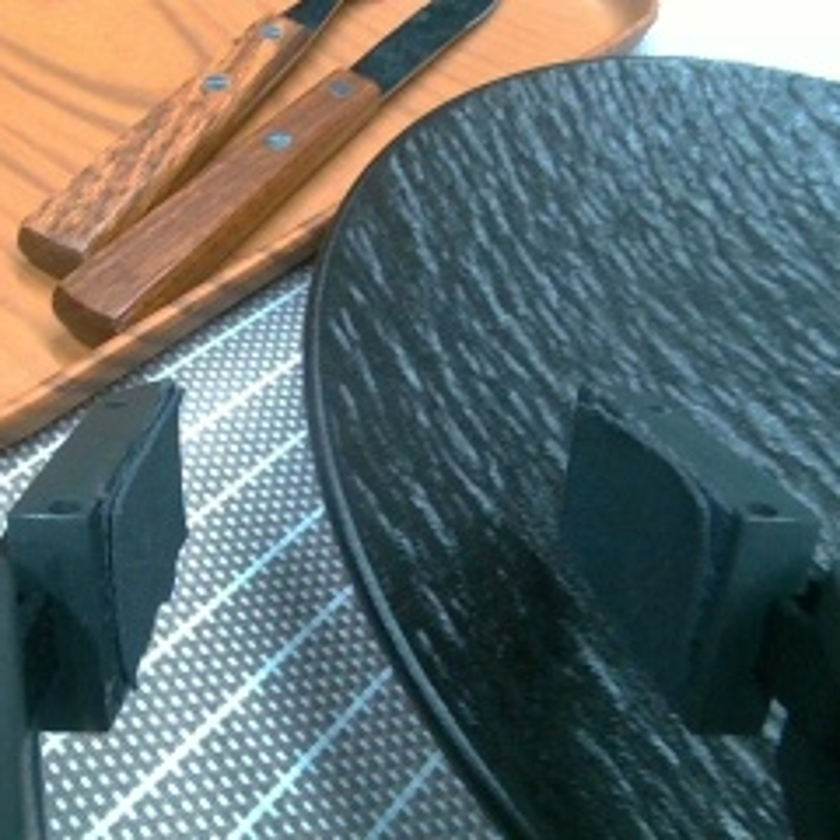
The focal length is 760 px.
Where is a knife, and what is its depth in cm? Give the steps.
Pixel: (169, 145)
Edges: (161, 105), (205, 156)
Size in the image = √((205 - 161)² + (156 - 105)²) = 67 px
Real size ≈ 1.5 cm
Distance from the camera = focal length · real size / size in the image = 760 · 1.5 / 67 = 17.0 cm
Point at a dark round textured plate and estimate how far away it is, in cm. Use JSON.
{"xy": [726, 236], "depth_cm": 16.4}
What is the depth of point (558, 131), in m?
0.166
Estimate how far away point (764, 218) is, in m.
0.168
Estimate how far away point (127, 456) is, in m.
0.081
